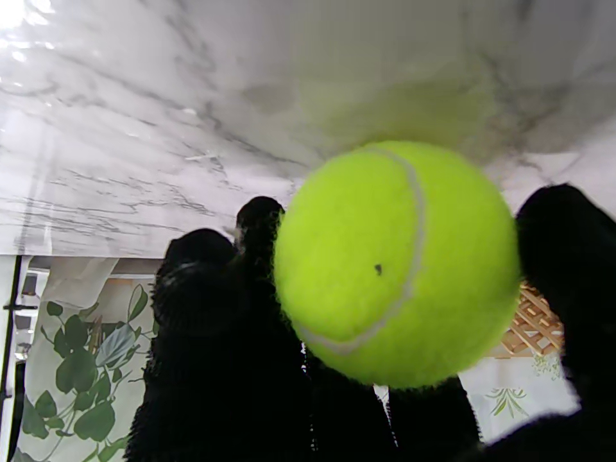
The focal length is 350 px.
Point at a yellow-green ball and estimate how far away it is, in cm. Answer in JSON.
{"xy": [398, 262], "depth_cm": 6.9}
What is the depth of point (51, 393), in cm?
64.1
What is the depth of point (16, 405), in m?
1.44
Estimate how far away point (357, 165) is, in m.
0.08
